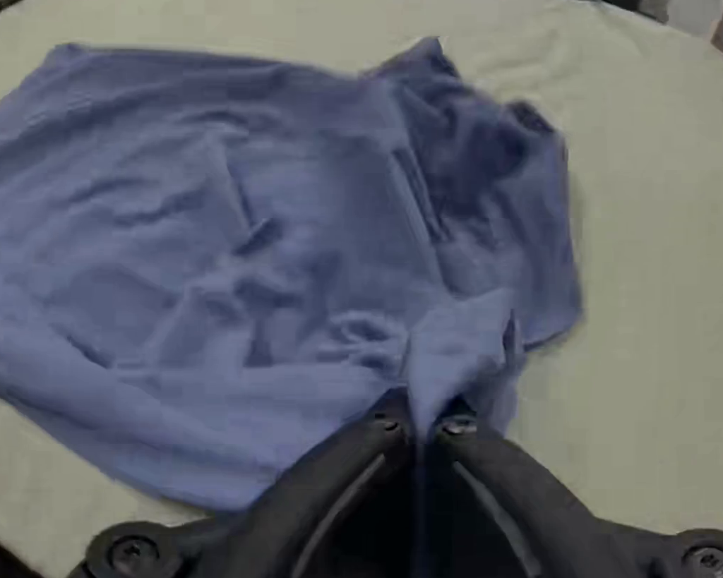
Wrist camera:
What distance is the spot at <679, 5> from the camera at?

64.7 inches

What distance is the spot at <584, 279> from the camera at?

8.7 inches

What distance is the spot at <234, 108> from the camera at?

11.4 inches

What distance is the spot at <297, 260> from the camera at?

7.8 inches

